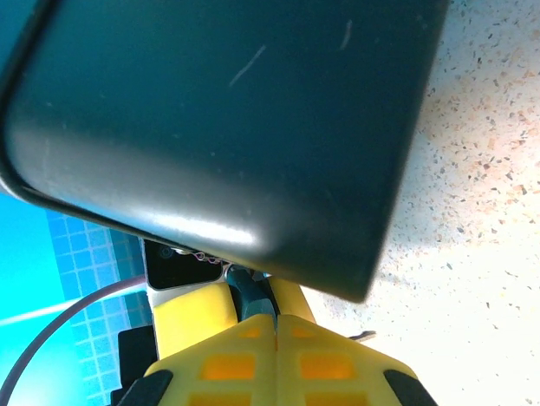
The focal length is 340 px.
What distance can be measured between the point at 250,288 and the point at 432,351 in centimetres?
19.1

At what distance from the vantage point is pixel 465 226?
18.6cm

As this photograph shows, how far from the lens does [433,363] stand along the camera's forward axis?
23.5cm

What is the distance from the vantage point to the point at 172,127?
60 mm

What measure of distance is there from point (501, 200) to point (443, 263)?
60mm

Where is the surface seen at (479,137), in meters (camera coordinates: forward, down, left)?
(0.167, -0.033, -0.104)

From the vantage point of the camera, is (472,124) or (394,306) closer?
(472,124)

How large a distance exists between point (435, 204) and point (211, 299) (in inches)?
6.15

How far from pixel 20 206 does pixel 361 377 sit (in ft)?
2.615

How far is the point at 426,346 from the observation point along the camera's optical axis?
0.788 ft

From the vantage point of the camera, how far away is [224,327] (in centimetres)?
10.2

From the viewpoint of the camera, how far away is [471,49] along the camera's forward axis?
0.162m

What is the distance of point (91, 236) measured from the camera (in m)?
0.701

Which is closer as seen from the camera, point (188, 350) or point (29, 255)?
point (188, 350)

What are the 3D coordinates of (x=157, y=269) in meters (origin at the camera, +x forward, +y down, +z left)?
(0.183, 0.036, 0.061)

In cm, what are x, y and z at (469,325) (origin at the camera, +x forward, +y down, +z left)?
(19.7, 7.2, -11.7)

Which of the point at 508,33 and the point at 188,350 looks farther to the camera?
the point at 508,33

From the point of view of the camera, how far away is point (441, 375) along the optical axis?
0.229 m

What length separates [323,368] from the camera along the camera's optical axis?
2.75 inches

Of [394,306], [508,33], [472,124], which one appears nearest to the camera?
[508,33]

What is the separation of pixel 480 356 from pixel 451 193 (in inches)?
3.76

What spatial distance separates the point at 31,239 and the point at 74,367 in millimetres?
271

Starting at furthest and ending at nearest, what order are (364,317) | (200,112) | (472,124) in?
(364,317) > (472,124) > (200,112)
